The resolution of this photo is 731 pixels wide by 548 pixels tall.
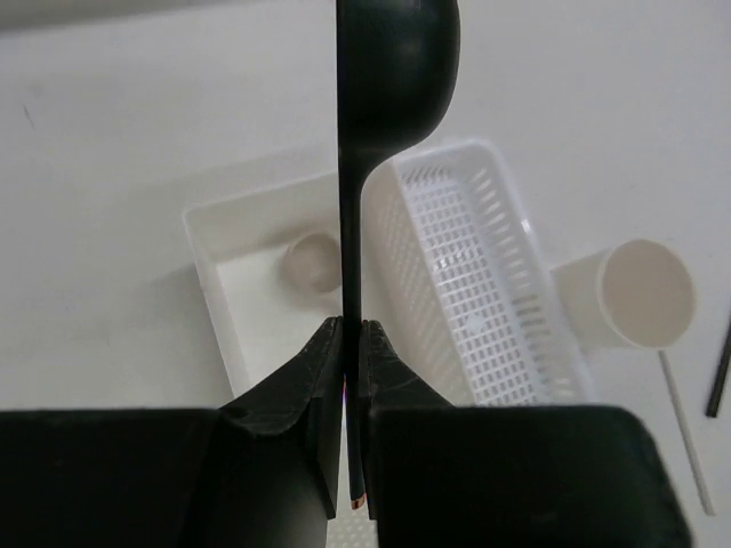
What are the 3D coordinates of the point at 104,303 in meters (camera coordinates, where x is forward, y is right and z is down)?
(0.306, -0.182, 0.016)

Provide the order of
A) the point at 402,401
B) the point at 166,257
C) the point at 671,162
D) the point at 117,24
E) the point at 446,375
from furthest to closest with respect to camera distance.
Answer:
the point at 671,162 > the point at 117,24 > the point at 166,257 > the point at 446,375 > the point at 402,401

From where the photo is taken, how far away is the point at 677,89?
44.0 cm

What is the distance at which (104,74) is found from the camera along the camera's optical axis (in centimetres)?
33.3

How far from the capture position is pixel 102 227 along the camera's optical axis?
31.4 cm

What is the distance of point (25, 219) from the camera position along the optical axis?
1.001 ft

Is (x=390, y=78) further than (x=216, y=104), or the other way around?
(x=216, y=104)

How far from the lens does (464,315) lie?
351mm

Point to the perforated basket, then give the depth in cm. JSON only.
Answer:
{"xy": [480, 285], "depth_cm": 35.8}

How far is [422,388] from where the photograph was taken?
8.7cm

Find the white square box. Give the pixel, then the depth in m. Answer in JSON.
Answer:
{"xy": [217, 285], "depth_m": 0.317}

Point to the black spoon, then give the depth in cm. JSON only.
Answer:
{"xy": [394, 69], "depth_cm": 9.4}

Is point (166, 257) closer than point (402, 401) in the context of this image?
No

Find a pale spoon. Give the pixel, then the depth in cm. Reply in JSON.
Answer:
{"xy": [311, 260], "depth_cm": 33.4}

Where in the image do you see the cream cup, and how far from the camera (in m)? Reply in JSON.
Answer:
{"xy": [640, 297], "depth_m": 0.326}

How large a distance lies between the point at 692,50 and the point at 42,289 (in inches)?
24.53

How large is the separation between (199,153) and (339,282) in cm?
14.4

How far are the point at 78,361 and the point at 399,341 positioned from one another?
0.720 feet

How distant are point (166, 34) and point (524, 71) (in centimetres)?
30.9

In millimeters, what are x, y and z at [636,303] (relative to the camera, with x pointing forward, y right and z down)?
(325, 196, 17)

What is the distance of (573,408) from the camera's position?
3.4 cm

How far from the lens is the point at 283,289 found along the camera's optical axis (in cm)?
32.8
